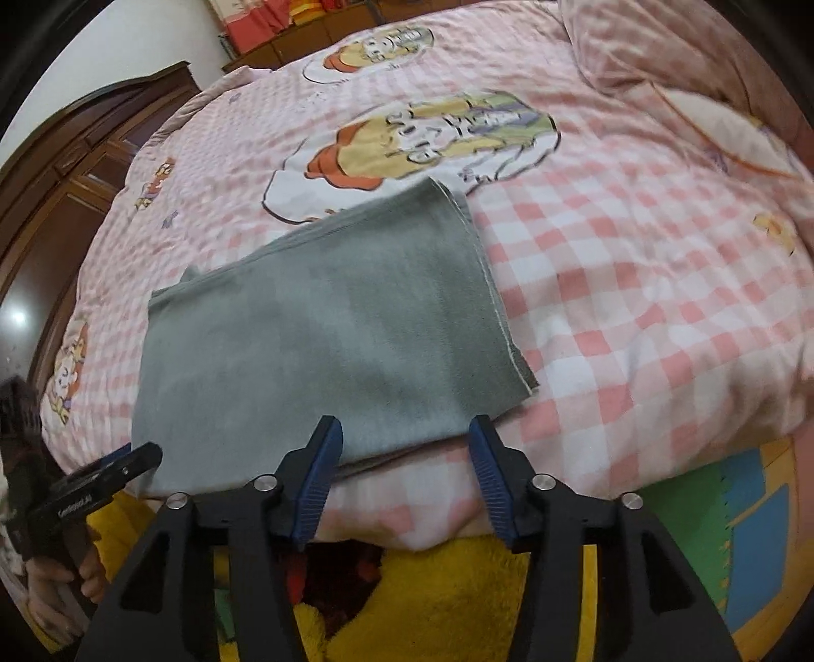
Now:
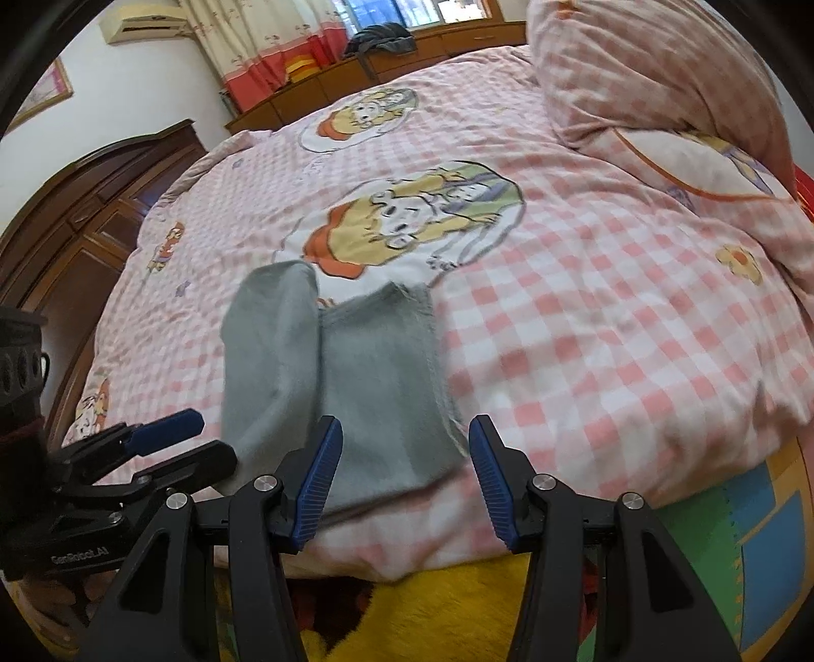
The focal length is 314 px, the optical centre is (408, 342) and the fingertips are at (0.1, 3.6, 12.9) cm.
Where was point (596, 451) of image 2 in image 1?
[674, 390]
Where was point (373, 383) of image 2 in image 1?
[404, 298]
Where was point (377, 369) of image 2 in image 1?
[409, 282]
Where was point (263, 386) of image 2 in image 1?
[261, 309]
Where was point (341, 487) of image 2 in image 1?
[363, 431]
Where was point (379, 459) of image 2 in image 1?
[414, 395]
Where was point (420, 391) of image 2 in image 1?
[470, 307]
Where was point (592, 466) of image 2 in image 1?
[668, 408]
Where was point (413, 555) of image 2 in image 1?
[451, 518]
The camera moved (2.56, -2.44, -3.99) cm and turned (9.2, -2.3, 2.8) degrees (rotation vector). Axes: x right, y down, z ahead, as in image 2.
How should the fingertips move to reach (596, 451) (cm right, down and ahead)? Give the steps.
Same point in image 1: (674, 390)
Lens distortion: too large to triangulate
Depth by eye ≈ 12.9 cm
Right of the camera ≈ 9.4 cm
Down from the camera ≈ 5.4 cm
Offset = (right, down, depth) - fingertips = (9.4, 5.4, 12.9) - (0.1, 3.6, 12.9) = (9.3, 1.8, 0.0) cm
If I closed now, would that point be between the fingertips? no
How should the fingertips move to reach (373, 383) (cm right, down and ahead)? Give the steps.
Same point in image 1: (404, 298)
Lens distortion: small
Corrected for the turn = (404, 298) rotated by (-9.2, 2.3, -2.8) degrees = (416, 349)
Parallax in x = 416 - 373 = 43 px
Pixels from centre = 416 - 408 = 8 px
Depth = (focal length × move right - pixels from centre × move ahead) / parallax = (314 × 2.56 - 8 × (-3.99)) / 43 = (803.84 - (-31.92)) / 43 = 835.76 / 43 = 19.4 cm
Right of the camera = (x - centre x) × depth / focal length = (373 - 408) × 19.4 / 314 = -2.2 cm
Down from the camera = (y - centre y) × depth / focal length = (383 - 342) × 19.4 / 314 = 2.5 cm
Offset = (right, down, depth) - fingertips = (-2.2, 2.5, 19.4) - (0.1, 3.6, 12.9) = (-2.3, -1.1, 6.5) cm
If I closed now, would that point be between the fingertips? no
